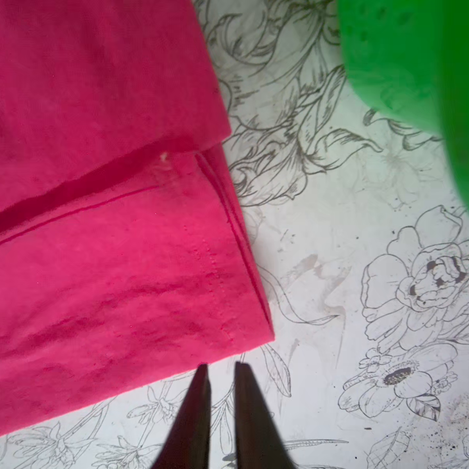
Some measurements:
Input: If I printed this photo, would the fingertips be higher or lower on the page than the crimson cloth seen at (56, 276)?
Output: The fingertips are lower in the photo.
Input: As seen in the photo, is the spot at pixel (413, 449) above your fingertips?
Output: No.
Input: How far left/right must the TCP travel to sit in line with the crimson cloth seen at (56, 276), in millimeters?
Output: 80 mm to the left, roughly.
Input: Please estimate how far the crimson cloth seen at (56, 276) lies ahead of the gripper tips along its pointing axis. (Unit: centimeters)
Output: 4.0 cm ahead.
